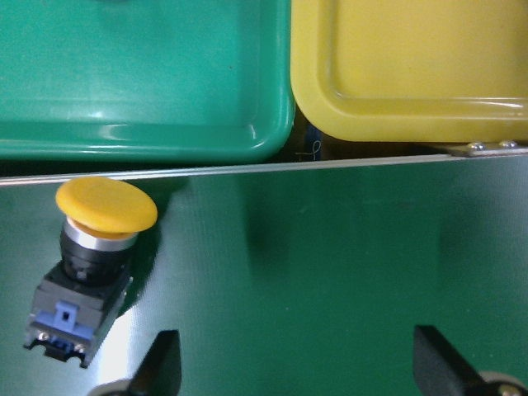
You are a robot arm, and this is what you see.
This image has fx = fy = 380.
wrist image vertical delta from the tool axis to the yellow tray at 394,70 (cm; count down as positive): -12.6
end effector tip to the green tray at 124,80 distance (cm): 17.9
forward gap from the gripper tips along the gripper's pointing direction to the yellow tray at 394,70 (cm): 8.5
Own-frame vertical end effector shift toward the yellow button at 107,205: up
the yellow button at 107,205 sideways correction (cm; count right as positive): -7.5
the yellow tray at 394,70 horizontal side vs hand: right
